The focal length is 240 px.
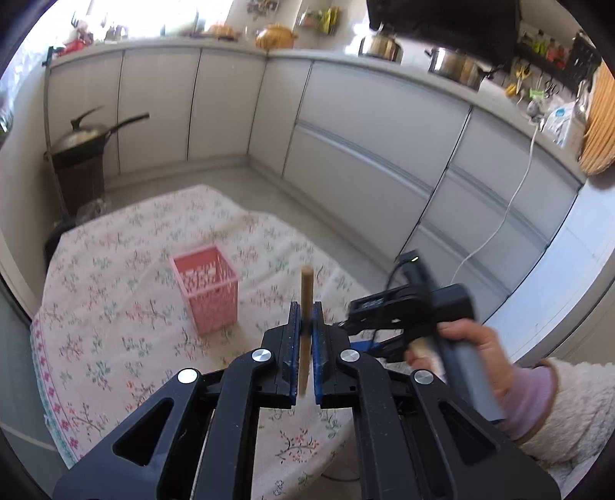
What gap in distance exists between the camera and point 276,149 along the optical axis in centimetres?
119.7

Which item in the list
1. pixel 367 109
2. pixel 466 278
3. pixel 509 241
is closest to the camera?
pixel 509 241

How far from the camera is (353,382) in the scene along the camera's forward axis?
71mm

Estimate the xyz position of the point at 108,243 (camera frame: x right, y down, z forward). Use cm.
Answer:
(-41.0, -1.5, 36.2)

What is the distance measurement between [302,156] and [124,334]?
1.027 meters

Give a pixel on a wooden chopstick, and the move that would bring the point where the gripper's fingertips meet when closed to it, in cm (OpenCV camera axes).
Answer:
(306,292), offset (0.0, -1.4, -1.6)

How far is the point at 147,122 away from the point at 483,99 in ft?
4.500

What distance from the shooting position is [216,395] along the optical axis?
64 mm

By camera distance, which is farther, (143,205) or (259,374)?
(143,205)

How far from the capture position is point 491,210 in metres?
0.553

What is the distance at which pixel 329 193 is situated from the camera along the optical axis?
3.370ft

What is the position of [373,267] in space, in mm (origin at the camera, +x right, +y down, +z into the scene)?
(278, 70, 970)

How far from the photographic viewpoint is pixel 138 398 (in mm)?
201

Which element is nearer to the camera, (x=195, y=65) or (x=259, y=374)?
(x=259, y=374)

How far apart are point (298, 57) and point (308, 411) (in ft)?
4.269

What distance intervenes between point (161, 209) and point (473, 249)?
90.5cm

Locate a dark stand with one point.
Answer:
(82, 182)

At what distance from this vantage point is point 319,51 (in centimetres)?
76.0

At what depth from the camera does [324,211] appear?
111.2 centimetres

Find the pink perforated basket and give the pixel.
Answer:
(206, 287)
